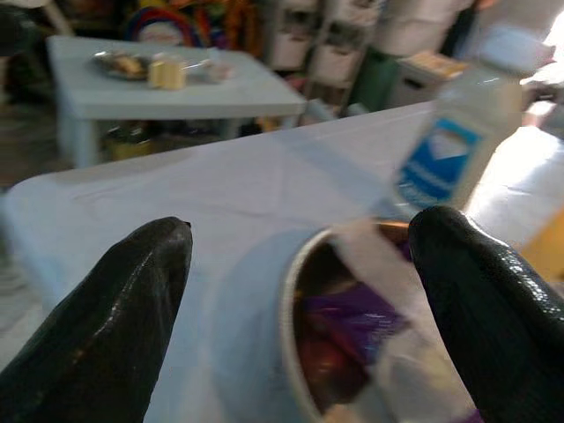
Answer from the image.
Q1. What is the distance between the camera and the spot at (181,259) (cm)?
A1. 8.9 centimetres.

Q2. By how much does the camera's distance to the spot at (383,135) exceed its distance to the spot at (125,247) (cm)?
A2. 33.1 centimetres.

Q3. Which sits further from the lens, the spot at (361,248) or the spot at (407,399)?
A3. The spot at (361,248).

Q4. Less than 11 centimetres from the camera: is that where the spot at (147,227) is?
A4. Yep.

Q5. Quick check: how far is the spot at (361,248) from the spot at (135,281) (cm)?
A5. 13.3 centimetres.

Q6. How far is the spot at (135,281) from me, looking through this camera (cm)?
A6. 6.6 centimetres.

